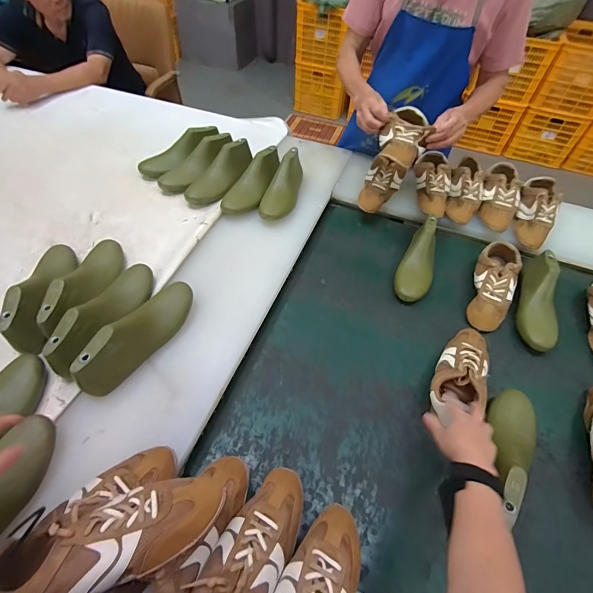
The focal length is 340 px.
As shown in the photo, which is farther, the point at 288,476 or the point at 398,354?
the point at 398,354

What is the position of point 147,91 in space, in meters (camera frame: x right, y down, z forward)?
(-0.749, -1.032, 1.709)

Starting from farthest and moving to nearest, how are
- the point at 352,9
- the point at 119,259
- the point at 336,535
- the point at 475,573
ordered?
the point at 352,9, the point at 119,259, the point at 336,535, the point at 475,573

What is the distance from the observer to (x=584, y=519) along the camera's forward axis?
1.838ft

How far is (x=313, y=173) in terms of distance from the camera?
105.3 centimetres

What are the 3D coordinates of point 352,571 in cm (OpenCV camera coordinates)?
(7.6, 37.0, 45.6)

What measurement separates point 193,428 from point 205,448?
0.167ft

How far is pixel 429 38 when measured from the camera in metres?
0.839

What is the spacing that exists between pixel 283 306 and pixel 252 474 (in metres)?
0.364

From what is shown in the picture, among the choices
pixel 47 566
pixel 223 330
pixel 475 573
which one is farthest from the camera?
pixel 223 330

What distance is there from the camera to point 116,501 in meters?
0.436

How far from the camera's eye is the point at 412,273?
83.0 cm

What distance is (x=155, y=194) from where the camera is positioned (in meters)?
0.961

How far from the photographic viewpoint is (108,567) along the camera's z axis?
368 millimetres

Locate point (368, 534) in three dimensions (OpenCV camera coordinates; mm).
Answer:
(116, 382, 543)

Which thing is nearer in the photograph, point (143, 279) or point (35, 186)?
point (143, 279)

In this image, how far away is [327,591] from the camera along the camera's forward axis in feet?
1.404

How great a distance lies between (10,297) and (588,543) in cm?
106.7

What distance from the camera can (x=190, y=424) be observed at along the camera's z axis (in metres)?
0.592

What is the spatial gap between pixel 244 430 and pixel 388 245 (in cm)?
60.6

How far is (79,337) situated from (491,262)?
90.2cm

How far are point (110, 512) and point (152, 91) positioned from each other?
1914 millimetres

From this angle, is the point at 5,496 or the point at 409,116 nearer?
the point at 5,496
